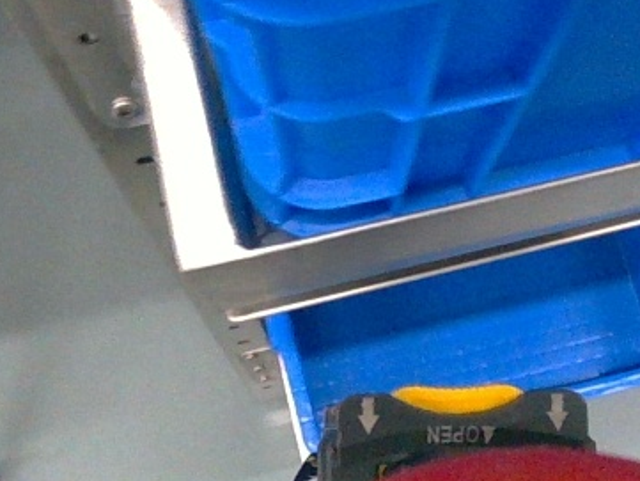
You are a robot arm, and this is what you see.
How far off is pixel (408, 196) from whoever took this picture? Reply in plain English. From the look of it, pixel (408, 196) is 25.5 cm from the camera.
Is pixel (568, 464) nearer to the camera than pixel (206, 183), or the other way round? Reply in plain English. Of the two, pixel (206, 183) and pixel (568, 464), the one nearest the camera is pixel (568, 464).
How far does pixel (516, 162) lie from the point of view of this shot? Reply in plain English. From where the picture was taken, pixel (516, 162) is about 25.2 cm away.
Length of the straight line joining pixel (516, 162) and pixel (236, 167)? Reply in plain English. Measured point to point, pixel (516, 162) and pixel (236, 167) are 9.8 cm apart.
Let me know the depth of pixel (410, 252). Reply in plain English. The z-distance from the camera to pixel (410, 252) is 28.5 cm.
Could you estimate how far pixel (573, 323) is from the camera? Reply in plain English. Looking through the camera, pixel (573, 323) is about 77.9 cm away.
